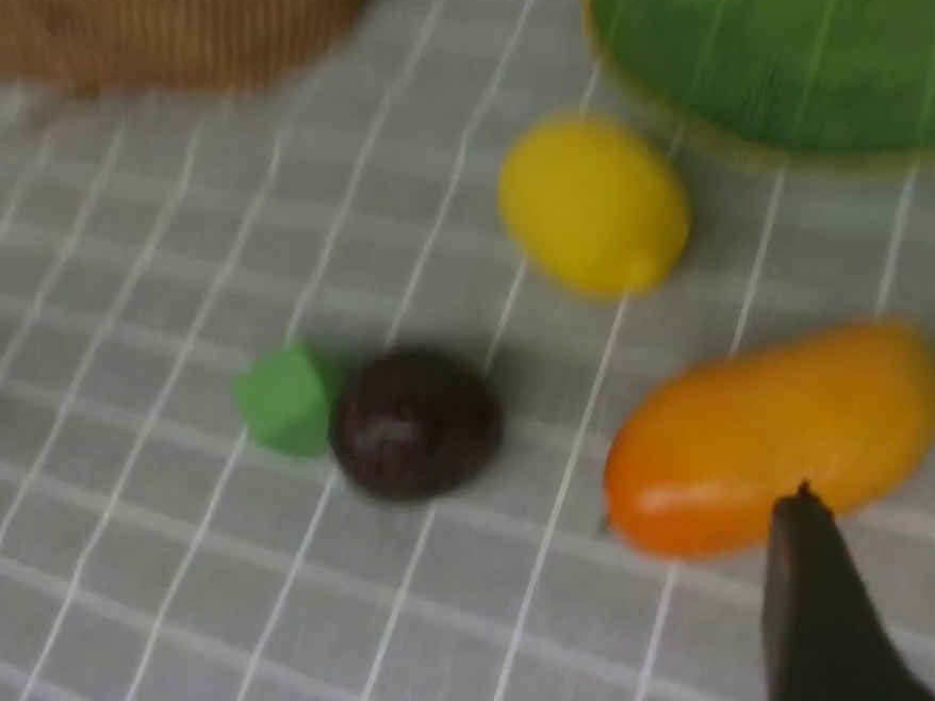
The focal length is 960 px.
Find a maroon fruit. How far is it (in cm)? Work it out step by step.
Pixel: (416, 420)
Edge pixels: (337, 462), (488, 387)
Span in pixels = √((488 − 337)² + (462 − 387)²) = 169 px
Real span ≈ 5.9 cm
Distance = focal length × real span ÷ span in pixels = 960 × 5.9 ÷ 169 = 33.5 cm
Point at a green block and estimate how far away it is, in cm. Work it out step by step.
Pixel: (289, 385)
Edge pixels: (270, 355), (316, 454)
Span in pixels = √((316 − 270)² + (454 − 355)²) = 109 px
Real span ≈ 4.4 cm
Distance = focal length × real span ÷ span in pixels = 960 × 4.4 ÷ 109 = 38.8 cm
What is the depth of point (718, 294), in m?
0.38
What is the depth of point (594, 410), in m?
0.38
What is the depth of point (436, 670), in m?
0.35
